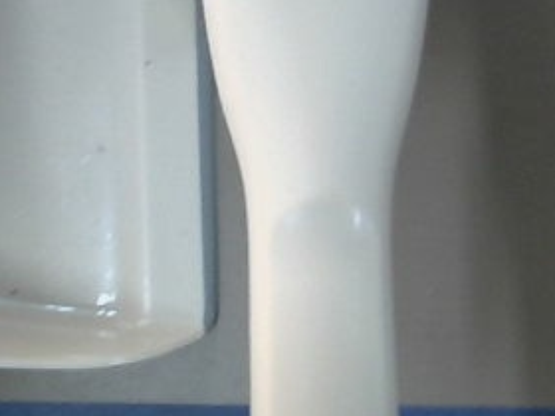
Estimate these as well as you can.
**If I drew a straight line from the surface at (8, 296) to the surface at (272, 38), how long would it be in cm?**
Roughly 17.5 cm.

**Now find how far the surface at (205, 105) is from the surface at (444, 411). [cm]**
Roughly 11.5 cm.

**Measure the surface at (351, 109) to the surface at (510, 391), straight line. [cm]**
Roughly 15.9 cm.

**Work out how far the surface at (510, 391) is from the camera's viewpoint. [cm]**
Roughly 26.8 cm.

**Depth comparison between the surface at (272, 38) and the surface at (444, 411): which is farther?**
The surface at (444, 411).

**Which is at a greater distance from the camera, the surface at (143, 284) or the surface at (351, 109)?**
The surface at (143, 284).

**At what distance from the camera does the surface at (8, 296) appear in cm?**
Roughly 28.3 cm.

